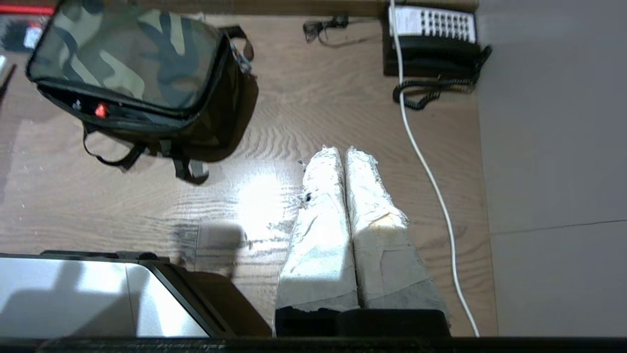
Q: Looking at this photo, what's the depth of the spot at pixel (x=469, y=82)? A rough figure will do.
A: approximately 28 inches
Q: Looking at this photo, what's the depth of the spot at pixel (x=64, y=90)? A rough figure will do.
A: approximately 21 inches
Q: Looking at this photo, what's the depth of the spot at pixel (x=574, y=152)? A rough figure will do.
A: approximately 17 inches
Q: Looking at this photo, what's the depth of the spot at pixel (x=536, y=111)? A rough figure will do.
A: approximately 20 inches
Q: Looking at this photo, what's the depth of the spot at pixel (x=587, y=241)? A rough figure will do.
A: approximately 16 inches
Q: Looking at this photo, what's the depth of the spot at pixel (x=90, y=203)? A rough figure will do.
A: approximately 26 inches
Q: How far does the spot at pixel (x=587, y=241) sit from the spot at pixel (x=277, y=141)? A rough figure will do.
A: approximately 22 inches
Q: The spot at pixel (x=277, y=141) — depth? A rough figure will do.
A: approximately 28 inches
